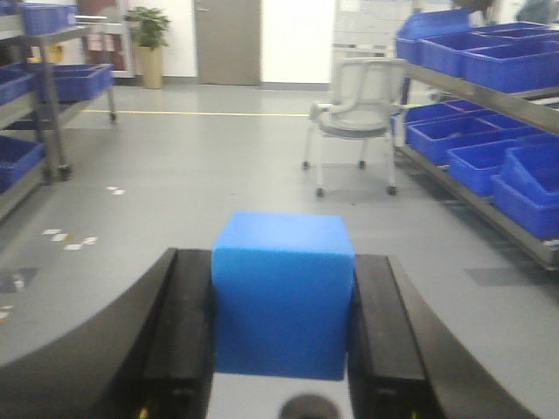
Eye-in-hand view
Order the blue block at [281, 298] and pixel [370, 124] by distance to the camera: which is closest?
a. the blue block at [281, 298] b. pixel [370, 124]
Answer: a
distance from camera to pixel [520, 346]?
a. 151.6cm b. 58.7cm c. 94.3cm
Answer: a
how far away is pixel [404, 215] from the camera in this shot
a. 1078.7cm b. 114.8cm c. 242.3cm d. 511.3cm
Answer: c
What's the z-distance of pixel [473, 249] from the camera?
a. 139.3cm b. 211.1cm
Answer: b
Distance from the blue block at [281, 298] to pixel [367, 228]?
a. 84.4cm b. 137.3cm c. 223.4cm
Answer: c
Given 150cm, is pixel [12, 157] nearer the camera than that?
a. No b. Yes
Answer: a
